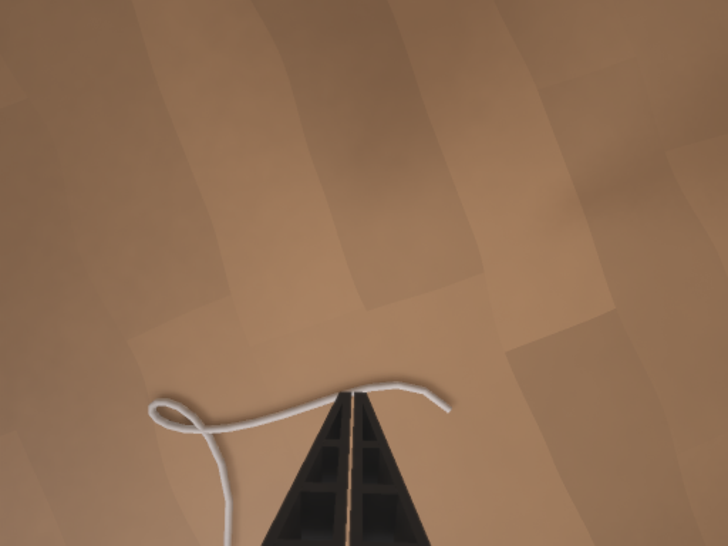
Along the camera's viewing axis, the point at (x=469, y=239) is 0.213 m out.
The point at (x=43, y=152) has a depth from the camera of 0.203 m.
A straight line from the point at (x=194, y=191) to the point at (x=43, y=152) would be 0.070 m long.
